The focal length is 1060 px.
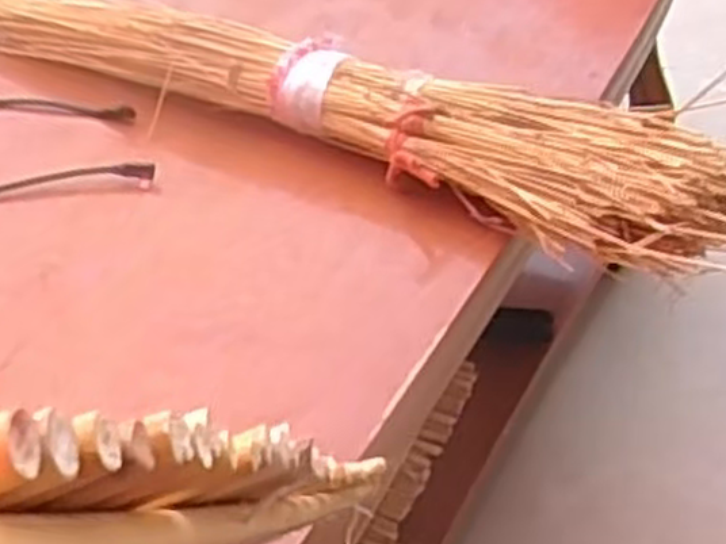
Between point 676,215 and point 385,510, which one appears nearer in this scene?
point 676,215

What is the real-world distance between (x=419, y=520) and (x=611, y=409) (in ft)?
0.95

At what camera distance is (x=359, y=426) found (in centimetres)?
61.7

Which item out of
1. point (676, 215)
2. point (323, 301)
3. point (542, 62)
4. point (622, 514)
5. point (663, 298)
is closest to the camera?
point (676, 215)

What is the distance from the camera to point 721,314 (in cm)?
121.8

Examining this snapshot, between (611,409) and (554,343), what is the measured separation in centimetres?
10.1

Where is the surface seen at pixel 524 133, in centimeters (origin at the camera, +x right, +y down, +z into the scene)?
(11.2, -9.6, 72.7)

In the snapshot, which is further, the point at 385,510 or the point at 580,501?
the point at 580,501

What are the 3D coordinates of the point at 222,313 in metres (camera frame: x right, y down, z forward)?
(-0.095, 0.028, 0.725)

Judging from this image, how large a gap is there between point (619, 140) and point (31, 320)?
0.42 meters

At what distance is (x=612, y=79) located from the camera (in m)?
0.89

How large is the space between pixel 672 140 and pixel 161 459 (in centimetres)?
63.8

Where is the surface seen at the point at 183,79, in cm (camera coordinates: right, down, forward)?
(-15.1, -16.2, 90.0)

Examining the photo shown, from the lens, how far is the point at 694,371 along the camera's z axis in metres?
1.15

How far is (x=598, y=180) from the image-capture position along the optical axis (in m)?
0.67

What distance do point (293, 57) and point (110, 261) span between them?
0.707 feet

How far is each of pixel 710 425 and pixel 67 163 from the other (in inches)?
26.67

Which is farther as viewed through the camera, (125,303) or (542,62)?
(542,62)

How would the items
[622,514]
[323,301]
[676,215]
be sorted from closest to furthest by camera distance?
[676,215], [323,301], [622,514]

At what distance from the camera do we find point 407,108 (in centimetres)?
77.9

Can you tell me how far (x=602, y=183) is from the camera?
66.9cm

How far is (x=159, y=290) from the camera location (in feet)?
2.48

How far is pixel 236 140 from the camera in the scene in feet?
2.93
